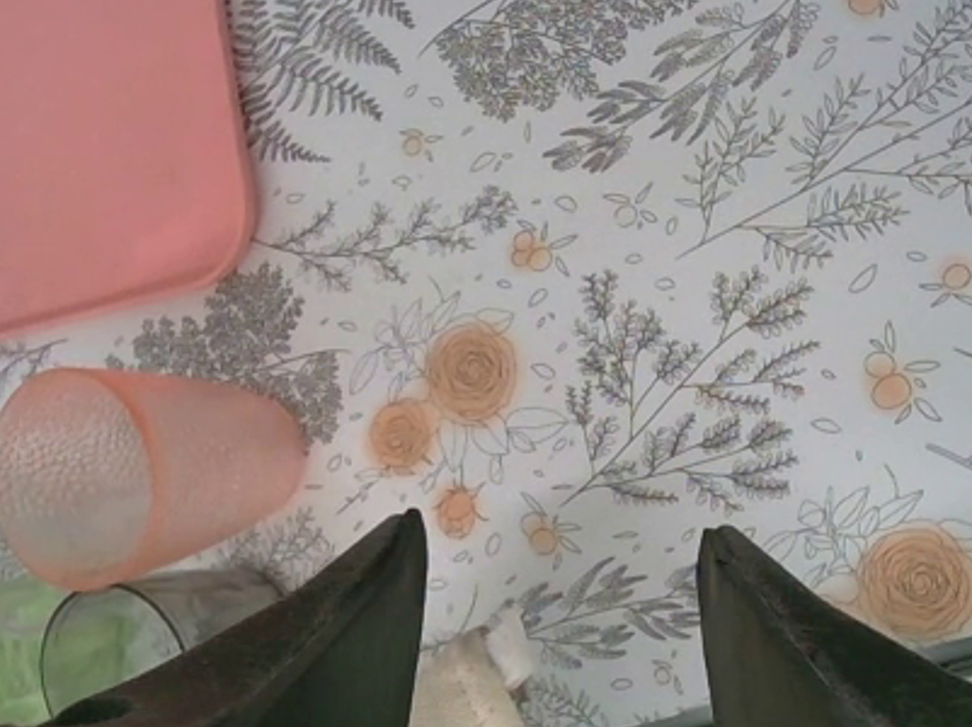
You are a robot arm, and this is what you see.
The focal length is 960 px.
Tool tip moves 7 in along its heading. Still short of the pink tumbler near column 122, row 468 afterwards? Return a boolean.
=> False
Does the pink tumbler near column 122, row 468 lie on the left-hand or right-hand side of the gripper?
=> Left
